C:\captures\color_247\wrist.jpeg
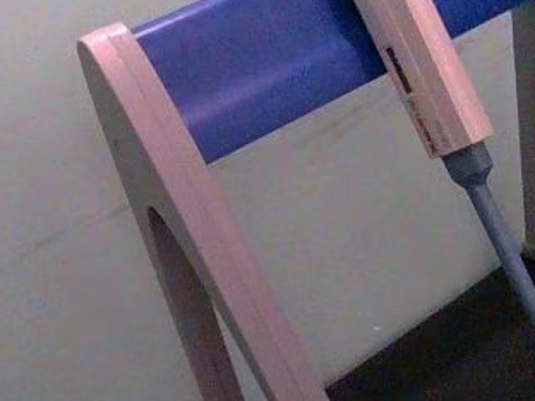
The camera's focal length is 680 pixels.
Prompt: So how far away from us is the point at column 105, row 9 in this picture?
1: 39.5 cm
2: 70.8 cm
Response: 1

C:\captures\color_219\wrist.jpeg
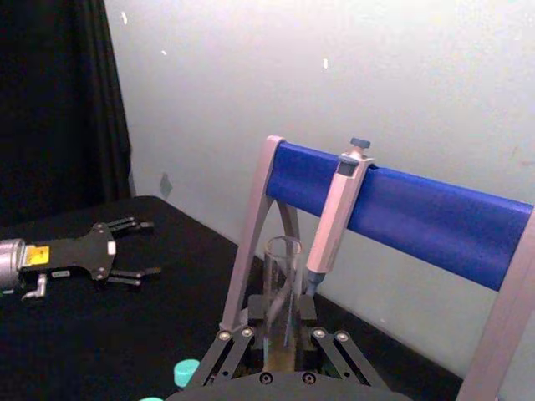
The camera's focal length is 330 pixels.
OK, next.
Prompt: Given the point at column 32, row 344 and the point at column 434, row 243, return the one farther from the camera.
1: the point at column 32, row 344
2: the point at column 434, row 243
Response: 1

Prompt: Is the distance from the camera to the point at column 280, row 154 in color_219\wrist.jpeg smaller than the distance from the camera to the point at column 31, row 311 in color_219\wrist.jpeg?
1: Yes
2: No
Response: 1

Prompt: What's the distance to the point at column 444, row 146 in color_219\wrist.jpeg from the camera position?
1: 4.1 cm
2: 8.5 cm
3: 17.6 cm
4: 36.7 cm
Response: 4

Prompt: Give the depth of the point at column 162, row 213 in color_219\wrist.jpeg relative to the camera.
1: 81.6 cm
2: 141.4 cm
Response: 1

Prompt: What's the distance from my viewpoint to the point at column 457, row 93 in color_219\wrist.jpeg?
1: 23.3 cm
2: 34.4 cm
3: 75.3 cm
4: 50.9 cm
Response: 2

